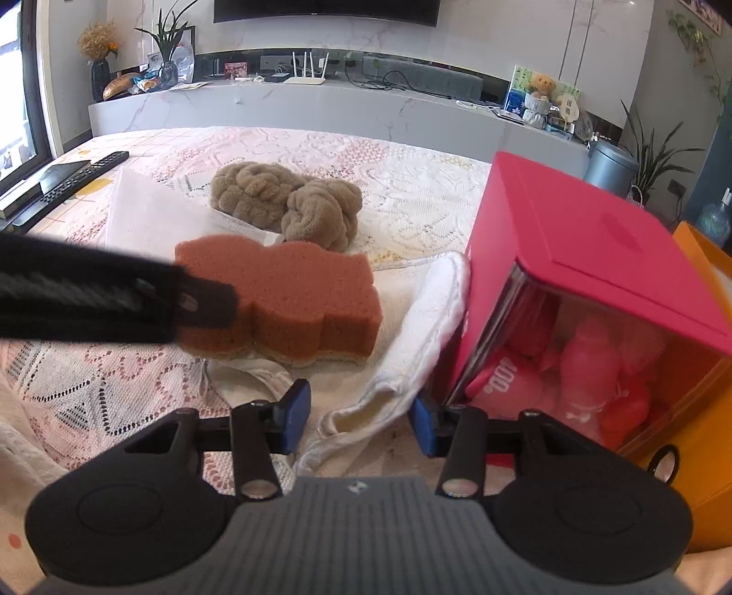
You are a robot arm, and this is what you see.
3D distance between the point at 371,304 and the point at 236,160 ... 13 inches
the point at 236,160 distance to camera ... 15 inches
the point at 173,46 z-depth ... 52 inches
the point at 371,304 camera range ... 7 inches
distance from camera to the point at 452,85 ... 58 inches
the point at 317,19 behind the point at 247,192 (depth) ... 42 inches
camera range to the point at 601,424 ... 5 inches
